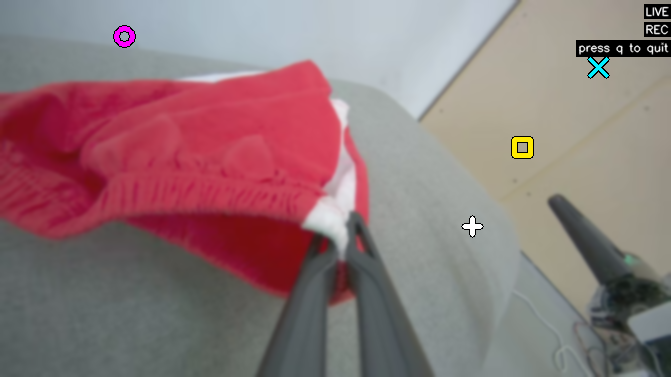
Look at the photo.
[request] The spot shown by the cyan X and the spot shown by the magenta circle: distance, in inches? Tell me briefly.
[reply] Close to 55.1 inches.
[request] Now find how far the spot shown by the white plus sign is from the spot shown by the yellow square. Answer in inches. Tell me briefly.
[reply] 38.5 inches or so.
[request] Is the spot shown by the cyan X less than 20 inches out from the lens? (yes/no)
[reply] No.
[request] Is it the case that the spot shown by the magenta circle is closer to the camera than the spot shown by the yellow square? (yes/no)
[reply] Yes.
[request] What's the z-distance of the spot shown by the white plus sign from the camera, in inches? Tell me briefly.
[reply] About 14.3 inches.
